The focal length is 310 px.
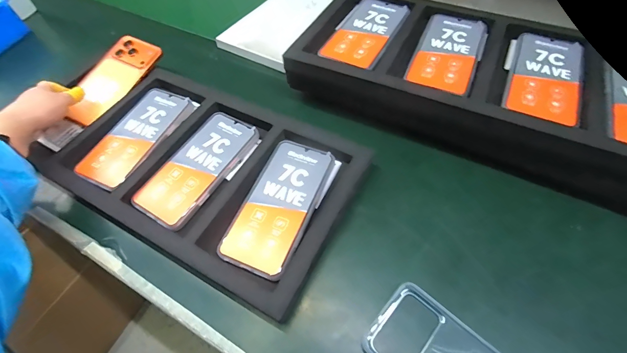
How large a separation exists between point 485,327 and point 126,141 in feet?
1.57

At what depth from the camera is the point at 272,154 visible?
0.40 m

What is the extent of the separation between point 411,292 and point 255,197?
197 millimetres

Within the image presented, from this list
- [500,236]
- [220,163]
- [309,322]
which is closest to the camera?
[309,322]

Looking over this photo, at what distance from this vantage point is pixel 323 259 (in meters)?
0.35

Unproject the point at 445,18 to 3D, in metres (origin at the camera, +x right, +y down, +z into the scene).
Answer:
(0.194, -0.233, 0.461)

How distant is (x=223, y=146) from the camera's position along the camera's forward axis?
414 millimetres

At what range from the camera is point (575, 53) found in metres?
0.40

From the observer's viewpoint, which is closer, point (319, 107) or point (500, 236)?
point (500, 236)

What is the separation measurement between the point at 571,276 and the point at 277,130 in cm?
36.2

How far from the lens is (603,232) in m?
0.34

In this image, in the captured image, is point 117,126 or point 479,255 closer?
point 479,255

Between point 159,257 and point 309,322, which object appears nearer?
point 309,322

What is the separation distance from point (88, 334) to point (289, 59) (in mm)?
1077

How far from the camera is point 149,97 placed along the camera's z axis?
1.543 ft

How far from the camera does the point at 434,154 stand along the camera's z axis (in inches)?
16.02

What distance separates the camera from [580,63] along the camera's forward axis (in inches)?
15.34

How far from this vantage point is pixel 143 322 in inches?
39.42

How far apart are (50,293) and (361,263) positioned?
77.5cm

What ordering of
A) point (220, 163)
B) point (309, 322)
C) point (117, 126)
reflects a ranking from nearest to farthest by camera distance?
point (309, 322)
point (220, 163)
point (117, 126)

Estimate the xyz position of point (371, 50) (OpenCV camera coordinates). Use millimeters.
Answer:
(78, -170, 425)

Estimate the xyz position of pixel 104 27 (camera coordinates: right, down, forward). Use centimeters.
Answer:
(-40.0, -28.5, 60.0)

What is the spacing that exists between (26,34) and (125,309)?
81.2 cm
